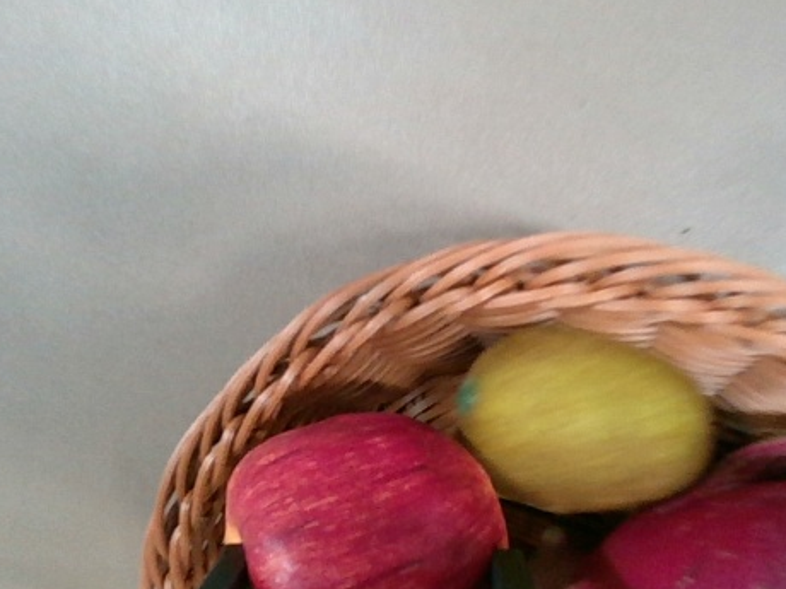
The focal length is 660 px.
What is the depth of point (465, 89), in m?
0.216
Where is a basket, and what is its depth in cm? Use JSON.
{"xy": [783, 357], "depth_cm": 16.0}
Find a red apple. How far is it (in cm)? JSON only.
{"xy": [369, 523], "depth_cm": 13.6}
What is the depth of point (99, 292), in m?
0.252
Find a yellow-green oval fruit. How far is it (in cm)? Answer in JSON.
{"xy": [578, 420], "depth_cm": 16.3}
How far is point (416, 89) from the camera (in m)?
0.219
